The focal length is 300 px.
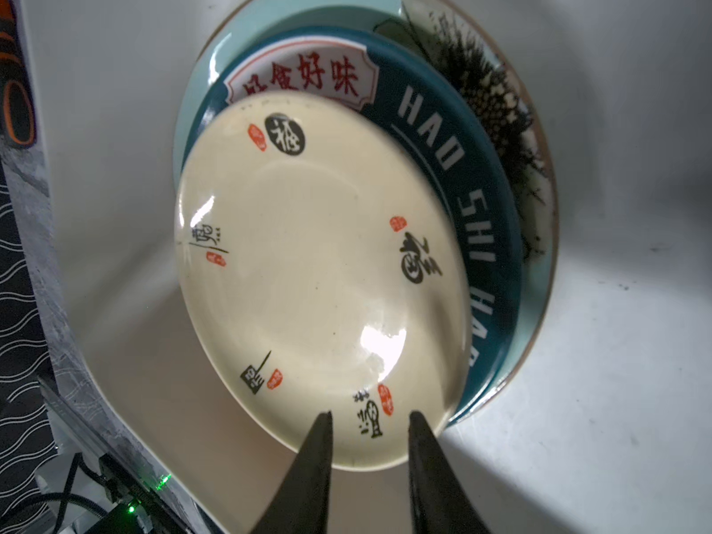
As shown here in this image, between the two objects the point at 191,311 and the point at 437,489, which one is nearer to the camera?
the point at 437,489

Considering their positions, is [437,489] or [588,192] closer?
[437,489]

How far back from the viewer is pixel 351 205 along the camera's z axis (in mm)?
114

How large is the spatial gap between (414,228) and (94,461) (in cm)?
64.4

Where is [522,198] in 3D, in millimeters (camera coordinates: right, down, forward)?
(55, -21, 95)

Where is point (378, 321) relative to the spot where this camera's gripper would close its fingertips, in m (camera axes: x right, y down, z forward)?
(0.005, -0.027, 0.027)

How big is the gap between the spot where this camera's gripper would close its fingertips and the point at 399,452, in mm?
35

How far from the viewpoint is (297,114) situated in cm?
10.6

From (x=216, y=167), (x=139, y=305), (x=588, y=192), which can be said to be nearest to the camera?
(x=588, y=192)

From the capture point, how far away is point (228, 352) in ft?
0.556

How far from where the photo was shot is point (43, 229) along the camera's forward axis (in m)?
0.371

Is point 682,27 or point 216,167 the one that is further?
point 216,167

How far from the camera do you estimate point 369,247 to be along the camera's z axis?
0.379 feet

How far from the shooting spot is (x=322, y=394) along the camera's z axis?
0.149m

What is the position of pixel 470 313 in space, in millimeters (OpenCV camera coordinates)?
(36, 13, 92)

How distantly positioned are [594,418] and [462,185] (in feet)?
0.355

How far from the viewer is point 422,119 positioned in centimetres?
9.8

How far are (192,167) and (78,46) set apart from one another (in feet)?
0.193

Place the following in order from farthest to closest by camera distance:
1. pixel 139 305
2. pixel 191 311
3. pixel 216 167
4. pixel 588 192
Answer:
pixel 139 305 → pixel 191 311 → pixel 216 167 → pixel 588 192

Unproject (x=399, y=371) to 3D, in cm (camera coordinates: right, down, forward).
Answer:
(1.8, 4.0, 12.2)

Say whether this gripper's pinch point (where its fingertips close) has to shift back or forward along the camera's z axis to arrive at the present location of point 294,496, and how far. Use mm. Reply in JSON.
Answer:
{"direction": "back", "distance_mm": 31}

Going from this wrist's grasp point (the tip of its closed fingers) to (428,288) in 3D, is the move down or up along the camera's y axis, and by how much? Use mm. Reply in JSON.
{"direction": "up", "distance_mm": 41}

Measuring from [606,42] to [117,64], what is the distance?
0.195 m

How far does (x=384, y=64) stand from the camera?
0.322ft

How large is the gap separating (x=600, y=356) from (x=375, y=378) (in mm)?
90

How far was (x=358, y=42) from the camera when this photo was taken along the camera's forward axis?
3.95 inches

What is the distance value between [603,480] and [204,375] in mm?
216
